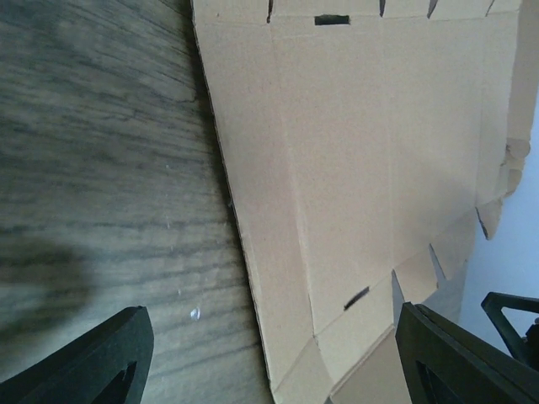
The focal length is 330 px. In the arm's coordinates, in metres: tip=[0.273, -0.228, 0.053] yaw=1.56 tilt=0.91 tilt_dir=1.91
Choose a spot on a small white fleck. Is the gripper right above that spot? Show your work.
Small white fleck: at (195, 313)
Where the gripper would land: (176, 283)
Gap right in the image ≈ 0.008 m
Gap up in the image ≈ -0.015 m
Image right, in the arm's axes = (cos(yaw), sin(yaw)) = (cos(1.56), sin(1.56)) = (0.011, 1.000)
Image up, in the arm's axes = (-sin(yaw), cos(yaw)) = (-1.000, 0.011)
Move = gap right × image right + gap up × image up = 0.008 × (0.011, 1.000) + (-0.015) × (-1.000, 0.011) = (0.015, 0.008) m
New position = tip + move = (0.273, -0.228) + (0.015, 0.008) = (0.288, -0.220) m
Length of the move = √(0.015² + 0.008²) = 0.017 m
Lined up (within 0.02 m)? 0.017 < 0.02, so yes
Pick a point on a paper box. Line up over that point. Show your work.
Paper box: at (369, 115)
Where the gripper would land: (176, 283)
Gap right in the image ≈ 0.148 m
Gap up in the image ≈ 0.073 m
Image right, in the arm's axes = (cos(yaw), sin(yaw)) = (cos(1.56), sin(1.56)) = (0.011, 1.000)
Image up, in the arm's axes = (-sin(yaw), cos(yaw)) = (-1.000, 0.011)
Move = gap right × image right + gap up × image up = 0.148 × (0.011, 1.000) + 0.073 × (-1.000, 0.011) = (-0.071, 0.149) m
New position = tip + move = (0.273, -0.228) + (-0.071, 0.149) = (0.202, -0.079) m
Length of the move = √((-0.071)² + 0.149²) = 0.165 m
Lined up already (within 0.02 m)? 0.165 ≥ 0.02, so no
